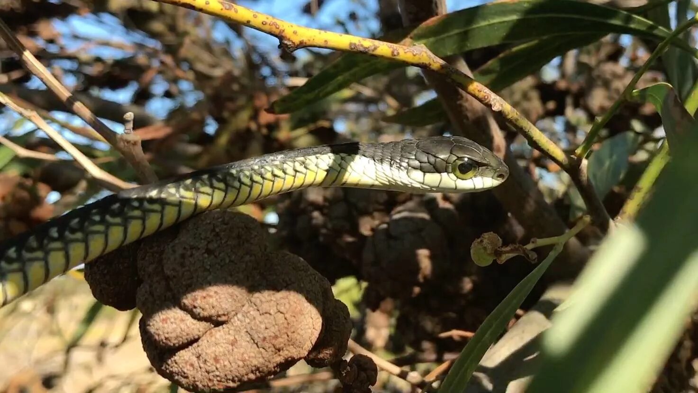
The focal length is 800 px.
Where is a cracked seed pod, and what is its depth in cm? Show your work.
Pixel: (225, 305)
Edge pixels: (87, 265), (347, 336)
Apparent size = √((347 − 87)² + (336 − 265)²) = 270 px
Real size ≈ 8.1 cm
Depth = focal length × real size / apparent size = 800 × 8.1 / 270 = 24.0 cm
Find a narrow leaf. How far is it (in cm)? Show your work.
Pixel: (499, 321)
Edge pixels: (442, 392), (587, 217)
Apparent size = √((587 − 442)² + (392 − 217)²) = 227 px
Real size ≈ 7.2 cm
Depth = focal length × real size / apparent size = 800 × 7.2 / 227 = 25.4 cm
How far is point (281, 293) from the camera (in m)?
0.242
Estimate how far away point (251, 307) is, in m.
0.241
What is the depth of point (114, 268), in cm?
26.0
